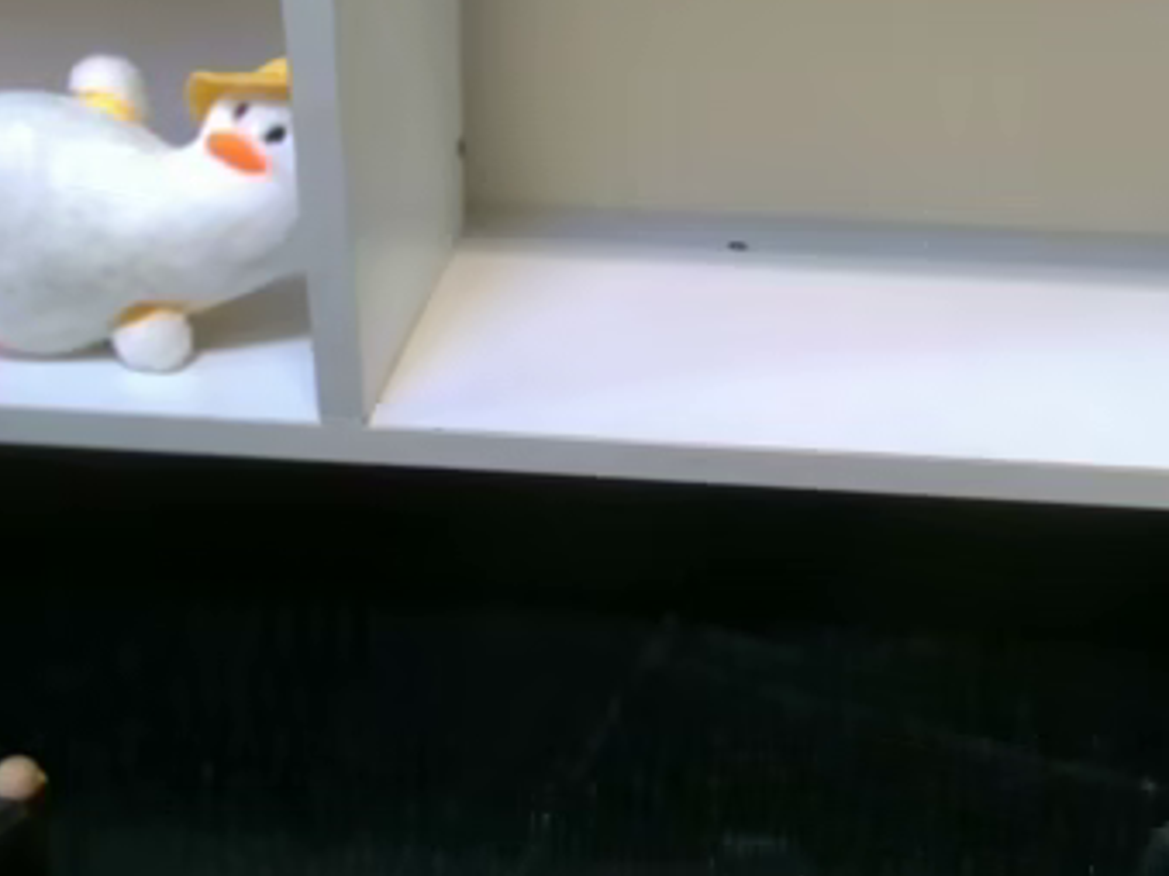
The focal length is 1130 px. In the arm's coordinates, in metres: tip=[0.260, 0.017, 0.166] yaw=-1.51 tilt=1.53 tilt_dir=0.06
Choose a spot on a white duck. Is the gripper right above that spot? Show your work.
White duck: at (101, 232)
Spot straight below the gripper: below the image
Gap right in the image ~ -0.140 m
Gap up in the image ~ 0.232 m
Image right, in the arm's axes = (cos(yaw), sin(yaw)) = (cos(-1.51), sin(-1.51)) = (0.061, -0.998)
Image up, in the arm's axes = (-sin(yaw), cos(yaw)) = (0.998, 0.061)
Move = gap right * image right + gap up * image up = -0.140 * (0.061, -0.998) + 0.232 * (0.998, 0.061) = (0.223, 0.154) m
Goal = tip + move = (0.260, 0.017) + (0.223, 0.154) = (0.483, 0.171) m
Distance to move = sqrt(0.223**2 + 0.154**2) = 0.271 m
Lined up (within 0.02 m)? 0.271 >= 0.02, so no
